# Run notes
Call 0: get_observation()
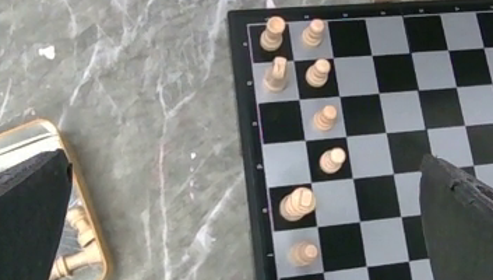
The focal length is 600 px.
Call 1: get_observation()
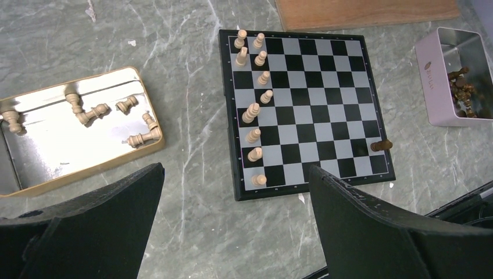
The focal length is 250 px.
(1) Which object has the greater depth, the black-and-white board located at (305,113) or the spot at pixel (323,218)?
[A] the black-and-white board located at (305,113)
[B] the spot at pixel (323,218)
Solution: A
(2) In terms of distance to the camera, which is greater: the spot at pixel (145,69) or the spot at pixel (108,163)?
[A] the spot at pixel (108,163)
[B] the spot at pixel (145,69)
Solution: B
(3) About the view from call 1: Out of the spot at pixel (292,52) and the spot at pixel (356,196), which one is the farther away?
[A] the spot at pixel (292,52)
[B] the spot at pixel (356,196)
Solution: A
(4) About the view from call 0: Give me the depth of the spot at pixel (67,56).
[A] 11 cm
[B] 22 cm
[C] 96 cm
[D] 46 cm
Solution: D
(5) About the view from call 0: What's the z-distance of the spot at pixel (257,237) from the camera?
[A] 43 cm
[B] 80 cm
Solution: A
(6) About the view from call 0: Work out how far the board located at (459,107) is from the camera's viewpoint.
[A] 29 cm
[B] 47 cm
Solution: B
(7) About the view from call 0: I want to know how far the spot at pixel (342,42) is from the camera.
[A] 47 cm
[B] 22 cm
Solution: A
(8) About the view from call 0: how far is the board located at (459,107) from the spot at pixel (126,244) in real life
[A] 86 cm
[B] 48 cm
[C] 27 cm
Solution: C
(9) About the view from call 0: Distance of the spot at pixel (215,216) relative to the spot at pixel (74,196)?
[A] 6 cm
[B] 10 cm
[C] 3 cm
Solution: B
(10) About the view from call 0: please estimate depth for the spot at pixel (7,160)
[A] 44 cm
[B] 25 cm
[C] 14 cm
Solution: A
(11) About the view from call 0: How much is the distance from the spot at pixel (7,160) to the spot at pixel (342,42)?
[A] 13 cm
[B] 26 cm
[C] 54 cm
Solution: B
